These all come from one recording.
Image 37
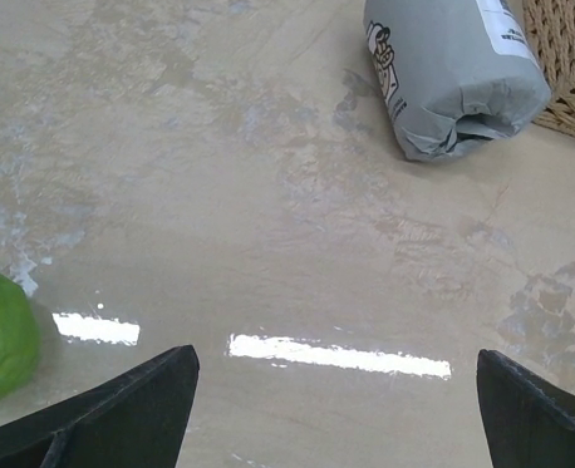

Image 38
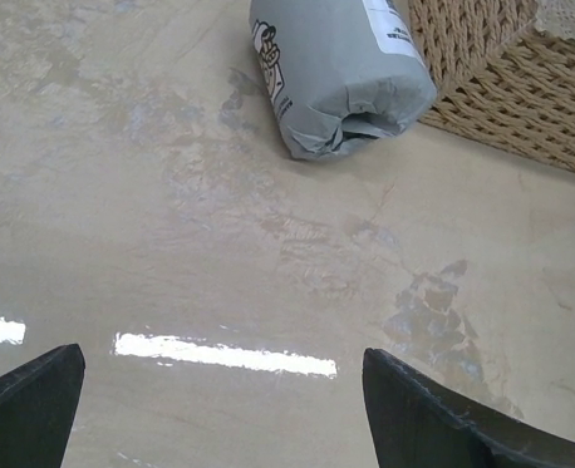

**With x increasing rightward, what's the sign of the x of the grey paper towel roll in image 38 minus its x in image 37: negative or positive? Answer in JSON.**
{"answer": "negative"}

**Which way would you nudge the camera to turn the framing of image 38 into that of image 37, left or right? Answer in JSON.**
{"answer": "left"}

